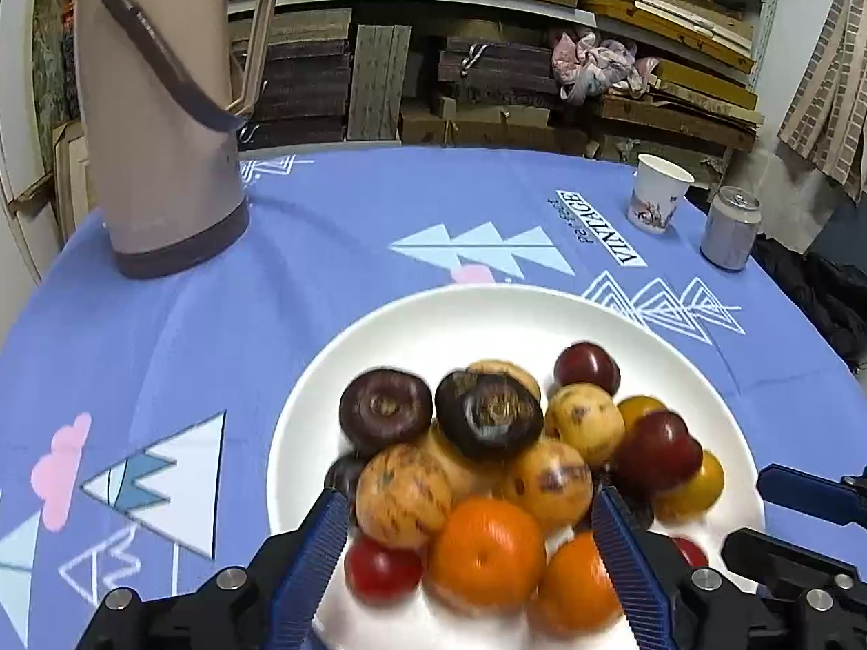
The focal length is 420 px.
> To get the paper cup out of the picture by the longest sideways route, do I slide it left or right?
left
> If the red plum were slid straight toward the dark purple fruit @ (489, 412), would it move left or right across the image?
left
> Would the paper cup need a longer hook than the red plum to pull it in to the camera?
yes
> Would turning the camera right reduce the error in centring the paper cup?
yes
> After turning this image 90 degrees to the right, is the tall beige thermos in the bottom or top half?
top
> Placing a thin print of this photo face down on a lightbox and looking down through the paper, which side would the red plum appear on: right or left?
left
